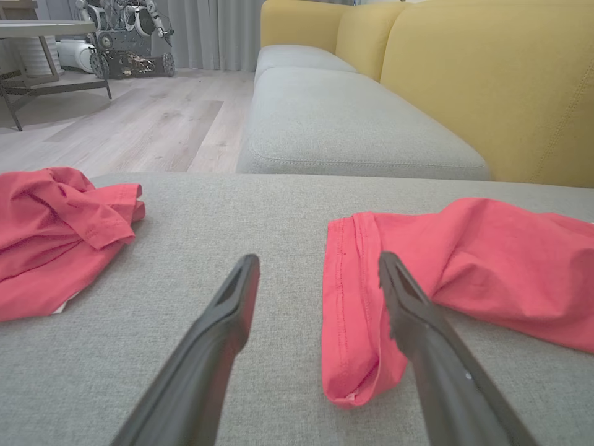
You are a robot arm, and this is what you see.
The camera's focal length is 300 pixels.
Operator: Camera-wise, the point at <311, 358> or the point at <212, 323>, which is closer? Tell me briefly.
Robot: the point at <212, 323>
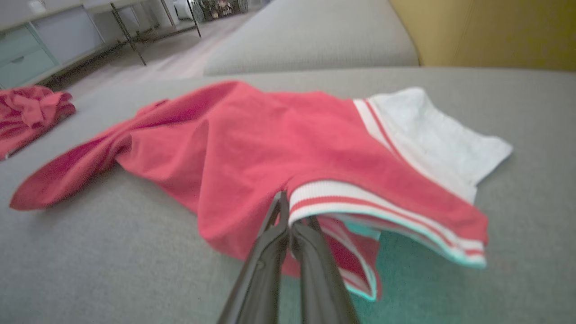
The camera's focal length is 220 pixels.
Operator: Camera-wise, the point at <482, 181> or the point at <115, 77>, which is closer? Tell me briefly.
Robot: the point at <482, 181>
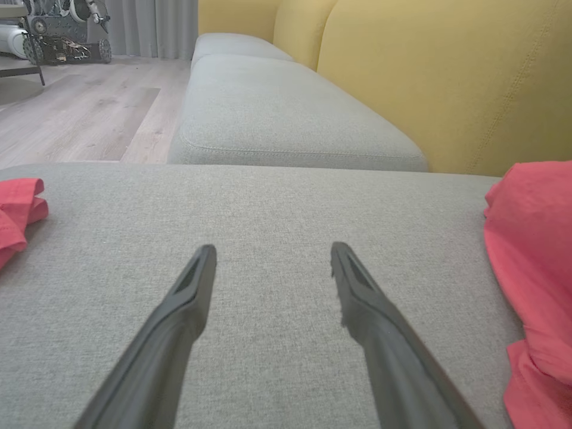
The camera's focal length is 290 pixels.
Operator: Camera-wise, the point at <8, 111> or the point at <141, 98>, which is closer? Tell me briefly.
Robot: the point at <8, 111>
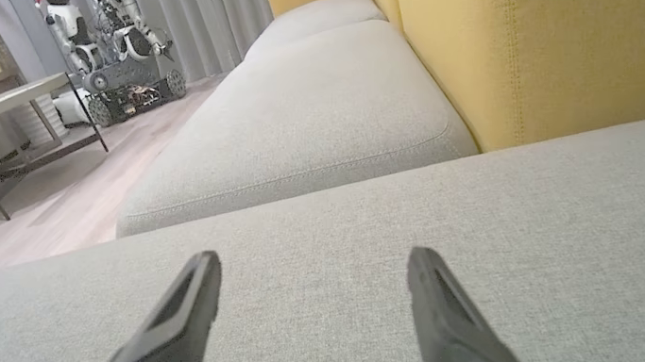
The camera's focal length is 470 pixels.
Operator: Camera-wise, the point at <352, 99> or the point at <508, 276>, which is closer? Tell me briefly.
Robot: the point at <508, 276>
